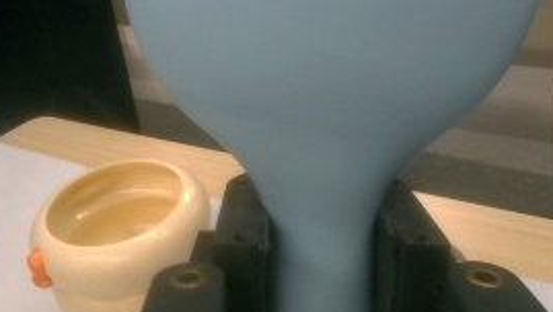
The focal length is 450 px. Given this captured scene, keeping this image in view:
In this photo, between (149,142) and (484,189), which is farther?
(484,189)

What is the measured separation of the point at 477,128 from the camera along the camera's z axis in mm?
1730

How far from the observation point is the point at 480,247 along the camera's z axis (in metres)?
0.362

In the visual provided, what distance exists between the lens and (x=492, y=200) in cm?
138.9

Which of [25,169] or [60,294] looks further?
[25,169]

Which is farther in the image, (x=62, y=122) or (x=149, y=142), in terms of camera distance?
(x=62, y=122)

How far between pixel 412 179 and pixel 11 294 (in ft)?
4.396

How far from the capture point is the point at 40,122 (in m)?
0.602

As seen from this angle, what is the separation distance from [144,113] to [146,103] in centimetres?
10.2

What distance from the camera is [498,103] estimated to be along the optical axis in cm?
187.9

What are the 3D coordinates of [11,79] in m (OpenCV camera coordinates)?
(-0.610, -0.177, 1.024)

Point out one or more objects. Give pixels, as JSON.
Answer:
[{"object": "blue utensil", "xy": [332, 95]}, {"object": "cup", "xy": [118, 232]}]

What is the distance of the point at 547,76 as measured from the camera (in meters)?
2.058

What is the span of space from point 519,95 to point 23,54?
6.104ft

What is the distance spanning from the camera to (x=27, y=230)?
38.9cm

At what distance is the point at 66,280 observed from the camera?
22.3 cm

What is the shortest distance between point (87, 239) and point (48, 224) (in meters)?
0.035

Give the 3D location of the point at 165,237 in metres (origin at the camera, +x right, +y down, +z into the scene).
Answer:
(-0.059, 0.043, 0.233)
